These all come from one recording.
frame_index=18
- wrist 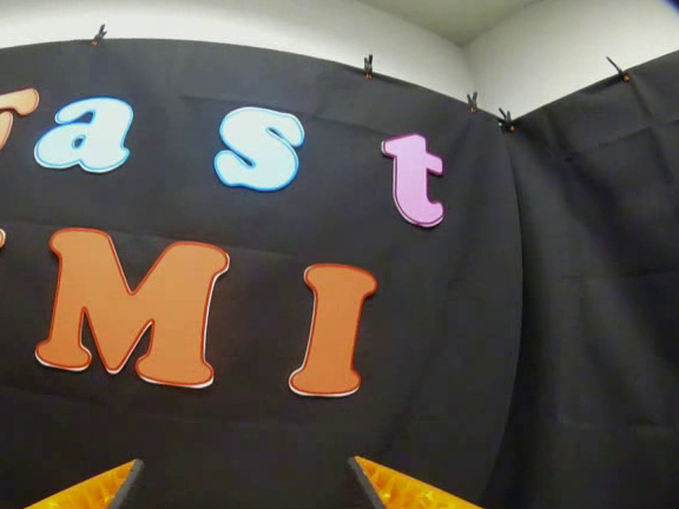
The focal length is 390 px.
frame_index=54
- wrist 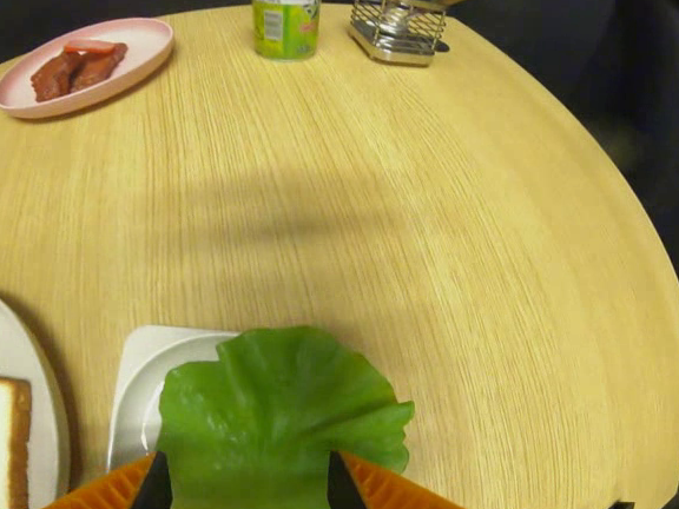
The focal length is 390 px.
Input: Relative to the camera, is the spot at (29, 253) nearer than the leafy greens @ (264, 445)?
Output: no
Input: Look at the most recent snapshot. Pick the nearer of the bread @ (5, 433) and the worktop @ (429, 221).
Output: The nearer one is the bread.
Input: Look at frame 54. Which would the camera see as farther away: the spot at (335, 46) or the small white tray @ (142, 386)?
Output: I think the spot at (335, 46).
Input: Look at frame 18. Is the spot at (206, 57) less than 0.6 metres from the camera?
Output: no
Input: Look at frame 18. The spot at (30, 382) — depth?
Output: 0.514 metres or so.
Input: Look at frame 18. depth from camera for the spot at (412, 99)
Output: Close to 1.050 metres.
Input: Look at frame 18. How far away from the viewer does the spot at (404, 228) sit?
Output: The spot at (404, 228) sits about 0.886 metres away.
